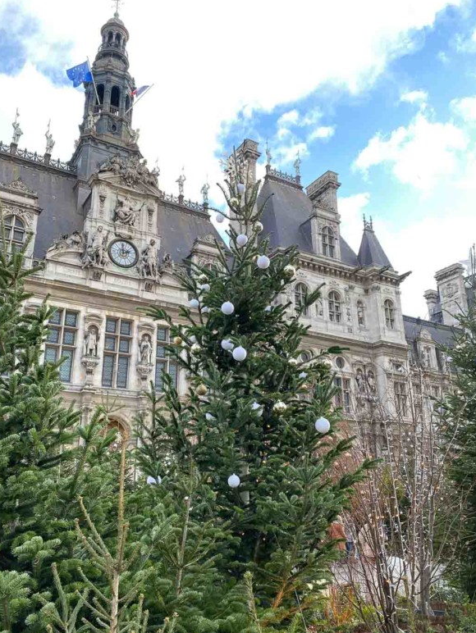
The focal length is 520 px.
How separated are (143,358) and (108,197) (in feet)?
25.8

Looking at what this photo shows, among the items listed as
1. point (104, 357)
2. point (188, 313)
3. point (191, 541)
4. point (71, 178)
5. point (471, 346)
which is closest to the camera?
point (191, 541)

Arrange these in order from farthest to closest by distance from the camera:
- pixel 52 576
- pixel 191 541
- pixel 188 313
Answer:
pixel 188 313 > pixel 191 541 > pixel 52 576

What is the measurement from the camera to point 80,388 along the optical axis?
823 inches

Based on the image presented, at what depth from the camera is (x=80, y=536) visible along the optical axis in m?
3.60

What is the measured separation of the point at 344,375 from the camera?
29.3 meters

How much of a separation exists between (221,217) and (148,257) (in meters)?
15.1

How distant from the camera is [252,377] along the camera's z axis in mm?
8336

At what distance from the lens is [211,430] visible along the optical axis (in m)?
7.79

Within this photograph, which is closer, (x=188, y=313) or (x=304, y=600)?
(x=304, y=600)

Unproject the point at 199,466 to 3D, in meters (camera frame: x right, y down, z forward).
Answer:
(-0.58, 2.28, 7.94)

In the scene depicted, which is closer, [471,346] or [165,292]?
[471,346]

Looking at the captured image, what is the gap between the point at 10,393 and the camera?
5.48 m

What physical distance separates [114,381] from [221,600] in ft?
56.2

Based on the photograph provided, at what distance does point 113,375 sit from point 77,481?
58.2ft

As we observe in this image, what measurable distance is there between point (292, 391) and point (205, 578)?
3.52m

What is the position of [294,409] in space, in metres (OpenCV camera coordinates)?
(0.89, 1.47, 8.24)

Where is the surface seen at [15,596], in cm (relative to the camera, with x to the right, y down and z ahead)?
(-170, 213, 399)

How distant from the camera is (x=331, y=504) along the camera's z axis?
19.5ft

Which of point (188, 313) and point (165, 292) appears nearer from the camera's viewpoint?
point (188, 313)

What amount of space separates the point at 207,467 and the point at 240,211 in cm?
472

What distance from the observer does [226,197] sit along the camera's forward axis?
33.6ft

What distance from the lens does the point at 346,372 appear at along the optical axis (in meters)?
29.8
